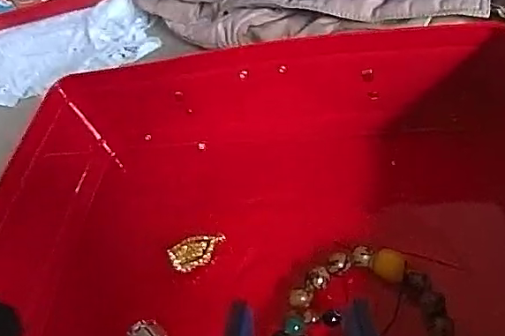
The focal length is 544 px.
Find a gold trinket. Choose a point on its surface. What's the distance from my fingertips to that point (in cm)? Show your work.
Where the fingertips would meet: pixel (299, 325), depth ≈ 12.9 cm
Gold trinket: pixel (195, 252), depth ≈ 26.9 cm
Ahead = object depth − fingertip depth = 26.9 − 12.9 = 14.0 cm
Right of the fingertips ≈ -5.1 cm
Down from the fingertips ≈ 0.2 cm
Total distance = √(ahead² + right² + down²) = √(14.0² + (-5.1)² + 0.2²) = 14.9 cm
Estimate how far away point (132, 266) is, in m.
0.281
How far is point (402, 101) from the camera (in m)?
0.266
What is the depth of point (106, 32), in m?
0.394
